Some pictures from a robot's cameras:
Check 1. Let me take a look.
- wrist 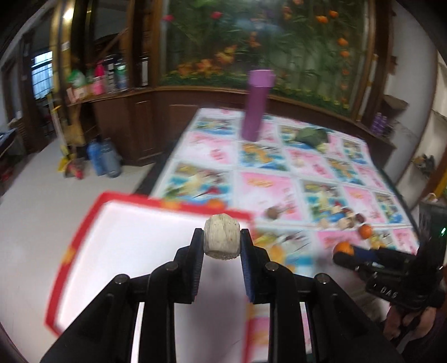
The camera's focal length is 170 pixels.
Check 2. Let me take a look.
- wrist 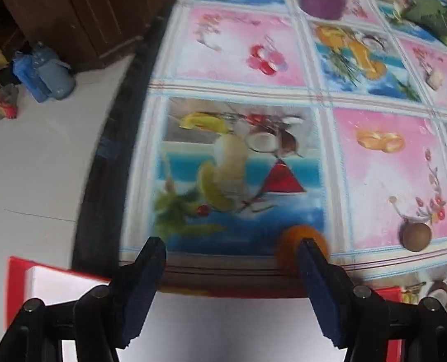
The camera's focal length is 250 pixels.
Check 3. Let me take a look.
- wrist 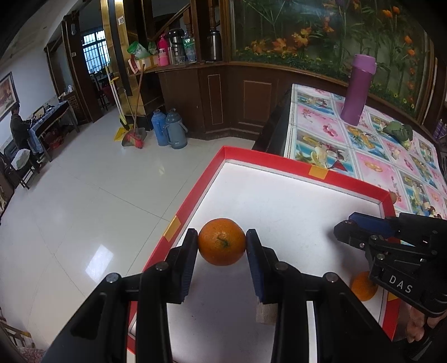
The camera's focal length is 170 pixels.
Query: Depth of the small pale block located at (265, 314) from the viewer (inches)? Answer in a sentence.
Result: In camera coordinates, the small pale block located at (265, 314) has a depth of 4.0 inches.
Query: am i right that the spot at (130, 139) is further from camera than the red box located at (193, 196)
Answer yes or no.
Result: Yes
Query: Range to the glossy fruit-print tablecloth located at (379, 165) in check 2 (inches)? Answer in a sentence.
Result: The glossy fruit-print tablecloth located at (379, 165) in check 2 is at a depth of 7.3 inches.
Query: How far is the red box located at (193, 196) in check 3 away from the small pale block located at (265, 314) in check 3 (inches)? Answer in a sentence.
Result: The red box located at (193, 196) in check 3 and the small pale block located at (265, 314) in check 3 are 5.4 inches apart.
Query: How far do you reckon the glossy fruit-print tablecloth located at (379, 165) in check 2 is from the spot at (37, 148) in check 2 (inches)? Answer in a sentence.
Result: The 3D distance between the glossy fruit-print tablecloth located at (379, 165) in check 2 and the spot at (37, 148) in check 2 comes to 57.0 inches.
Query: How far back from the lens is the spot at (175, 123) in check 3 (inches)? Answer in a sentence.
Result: By my estimate, the spot at (175, 123) in check 3 is 53.8 inches from the camera.
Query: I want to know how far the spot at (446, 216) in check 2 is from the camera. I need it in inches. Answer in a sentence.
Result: The distance between the lens and the spot at (446, 216) in check 2 is 6.5 inches.
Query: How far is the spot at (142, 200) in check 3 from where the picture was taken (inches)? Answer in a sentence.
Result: Looking through the camera, the spot at (142, 200) in check 3 is about 46.2 inches away.
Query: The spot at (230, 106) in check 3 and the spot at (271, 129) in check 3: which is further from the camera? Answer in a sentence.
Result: Of the two, the spot at (230, 106) in check 3 and the spot at (271, 129) in check 3, the farther is the spot at (230, 106) in check 3.
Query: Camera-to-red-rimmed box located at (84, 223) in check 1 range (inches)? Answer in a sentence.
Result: The camera depth at the red-rimmed box located at (84, 223) in check 1 is 8.0 inches.
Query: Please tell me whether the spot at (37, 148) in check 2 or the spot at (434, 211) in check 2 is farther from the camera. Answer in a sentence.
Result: Measured from the camera, the farther of the spot at (37, 148) in check 2 and the spot at (434, 211) in check 2 is the spot at (37, 148) in check 2.
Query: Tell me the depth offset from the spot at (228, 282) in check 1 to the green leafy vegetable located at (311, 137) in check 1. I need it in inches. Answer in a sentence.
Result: From the camera, the green leafy vegetable located at (311, 137) in check 1 is more distant than the spot at (228, 282) in check 1 by 12.3 inches.
